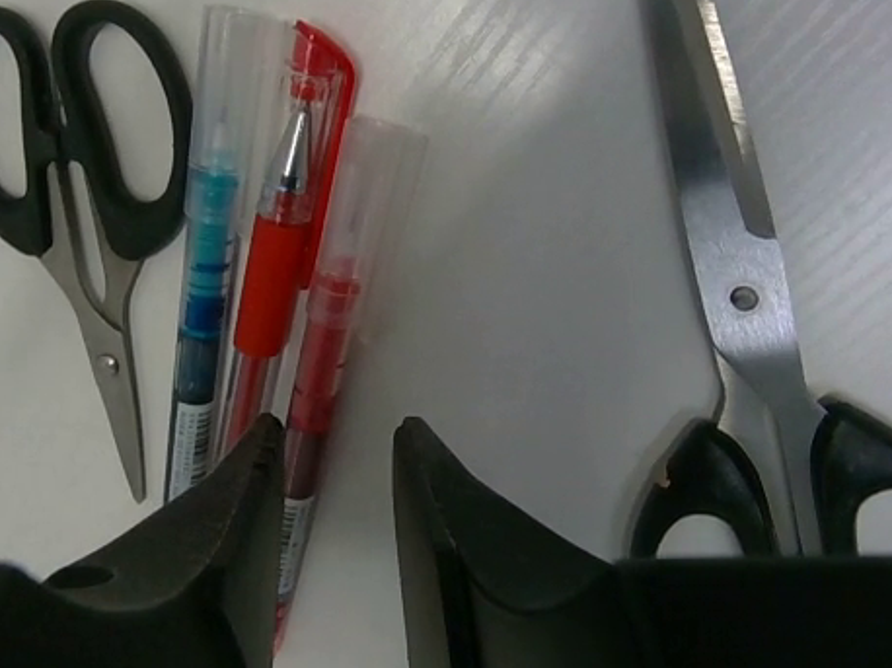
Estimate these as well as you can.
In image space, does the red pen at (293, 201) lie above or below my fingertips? The red pen at (293, 201) appears above the fingertips in the image.
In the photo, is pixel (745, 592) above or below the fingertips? In the photo, pixel (745, 592) is below the fingertips.
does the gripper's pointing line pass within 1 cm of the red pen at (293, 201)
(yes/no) No.
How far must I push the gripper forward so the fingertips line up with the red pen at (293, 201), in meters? About 0.031 m along the axis.
